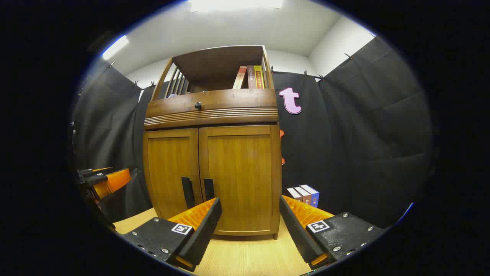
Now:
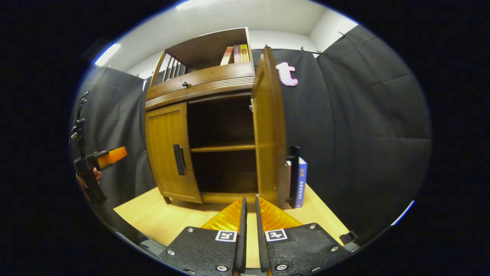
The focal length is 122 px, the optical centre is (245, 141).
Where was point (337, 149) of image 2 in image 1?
[335, 174]
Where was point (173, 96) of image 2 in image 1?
[181, 118]
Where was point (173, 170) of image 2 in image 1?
[177, 201]
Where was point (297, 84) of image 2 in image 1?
[300, 111]
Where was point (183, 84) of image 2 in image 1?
[196, 106]
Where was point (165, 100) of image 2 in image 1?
[170, 121]
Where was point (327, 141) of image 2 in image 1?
[326, 168]
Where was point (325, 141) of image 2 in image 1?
[324, 168]
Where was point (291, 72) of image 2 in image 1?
[295, 98]
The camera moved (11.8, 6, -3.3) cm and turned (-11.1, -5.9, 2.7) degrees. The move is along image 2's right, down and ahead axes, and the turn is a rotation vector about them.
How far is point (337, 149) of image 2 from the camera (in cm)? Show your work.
Same point in image 1: (335, 174)
Lens distortion: too large to triangulate
Depth by eye: about 87.7 cm
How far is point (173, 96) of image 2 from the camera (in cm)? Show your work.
Same point in image 1: (181, 118)
Lens distortion: too large to triangulate
Depth by eye: about 45.8 cm
